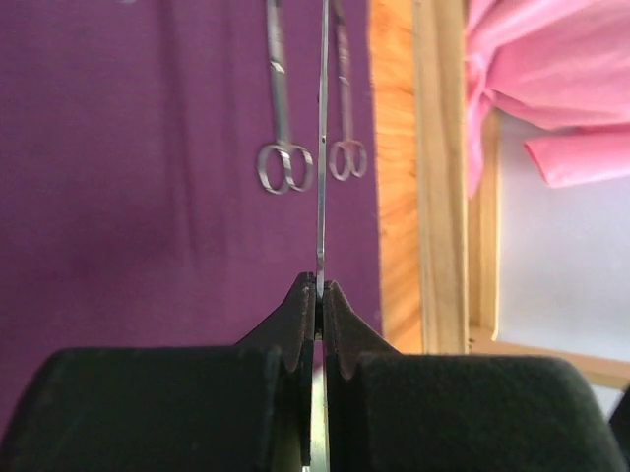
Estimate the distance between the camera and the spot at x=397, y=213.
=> approx. 39.6cm
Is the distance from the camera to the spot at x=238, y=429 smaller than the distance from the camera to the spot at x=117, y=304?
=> yep
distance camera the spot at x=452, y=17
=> approx. 39.3cm
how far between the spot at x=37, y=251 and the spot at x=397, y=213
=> approx. 32.1cm
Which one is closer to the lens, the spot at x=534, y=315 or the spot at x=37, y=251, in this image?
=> the spot at x=37, y=251
